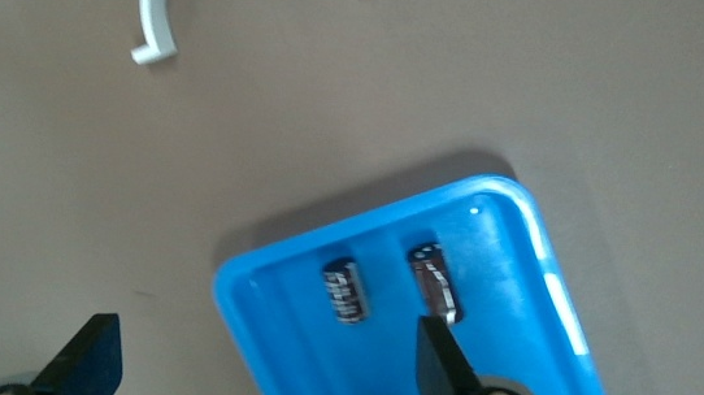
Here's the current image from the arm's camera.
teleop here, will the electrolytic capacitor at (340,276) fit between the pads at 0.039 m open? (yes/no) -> Yes
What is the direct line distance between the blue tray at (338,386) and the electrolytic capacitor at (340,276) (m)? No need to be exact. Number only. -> 0.13
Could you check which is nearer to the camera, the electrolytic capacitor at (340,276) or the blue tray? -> electrolytic capacitor
